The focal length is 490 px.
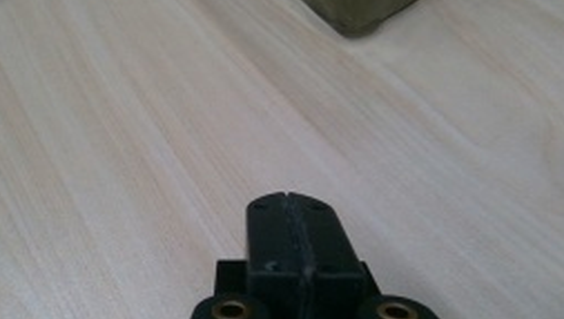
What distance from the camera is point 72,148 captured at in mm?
185

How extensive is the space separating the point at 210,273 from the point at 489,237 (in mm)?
86

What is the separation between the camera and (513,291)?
0.142 metres

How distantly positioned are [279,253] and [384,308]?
0.063ft

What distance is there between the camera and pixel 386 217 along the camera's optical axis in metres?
0.157

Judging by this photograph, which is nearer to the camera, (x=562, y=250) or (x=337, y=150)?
(x=562, y=250)

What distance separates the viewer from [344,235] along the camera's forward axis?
0.289 feet

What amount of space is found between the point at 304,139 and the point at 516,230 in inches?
2.88

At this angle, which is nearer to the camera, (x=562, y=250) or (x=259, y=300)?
(x=259, y=300)

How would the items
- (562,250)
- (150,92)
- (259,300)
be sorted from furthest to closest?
(150,92)
(562,250)
(259,300)

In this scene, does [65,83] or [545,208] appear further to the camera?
[65,83]

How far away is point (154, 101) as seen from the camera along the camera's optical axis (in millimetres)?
192

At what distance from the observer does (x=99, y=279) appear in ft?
0.510

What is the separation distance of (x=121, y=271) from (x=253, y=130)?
2.70 inches

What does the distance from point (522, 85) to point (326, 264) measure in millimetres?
132

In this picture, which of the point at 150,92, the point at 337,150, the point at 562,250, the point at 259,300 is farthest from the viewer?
the point at 150,92

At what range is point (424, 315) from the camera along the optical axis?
72 mm

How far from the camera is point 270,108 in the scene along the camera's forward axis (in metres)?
0.184

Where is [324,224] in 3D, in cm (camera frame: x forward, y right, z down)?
(9.2, 0.8, 1.2)

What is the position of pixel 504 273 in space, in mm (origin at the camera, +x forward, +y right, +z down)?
(145, 64, 33)

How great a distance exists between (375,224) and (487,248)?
0.033 m

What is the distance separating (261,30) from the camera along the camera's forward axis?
205mm

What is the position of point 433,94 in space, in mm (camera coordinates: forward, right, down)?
(180, 53, -22)
